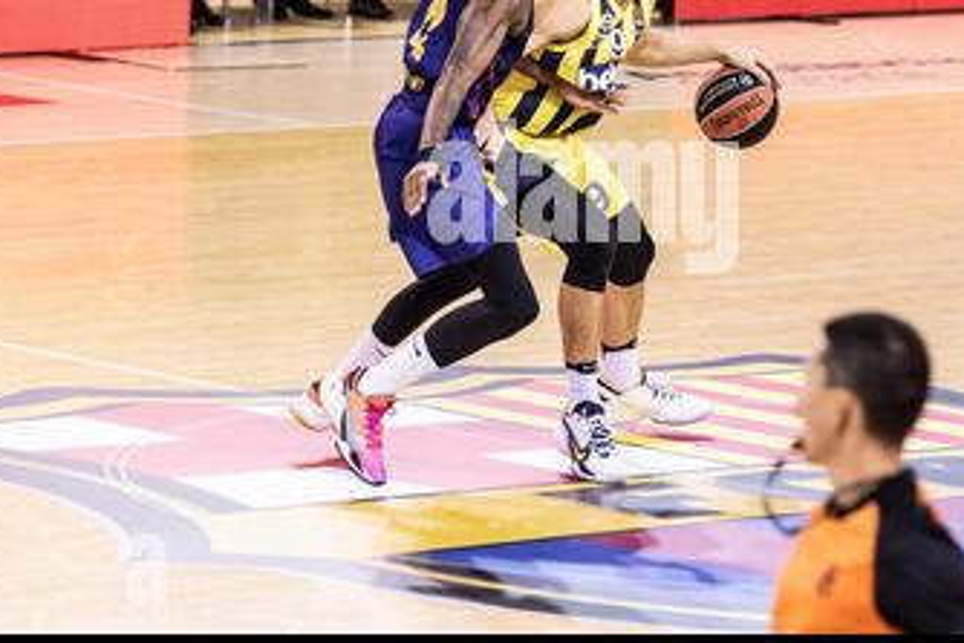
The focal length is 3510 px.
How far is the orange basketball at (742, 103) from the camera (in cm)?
1238.3
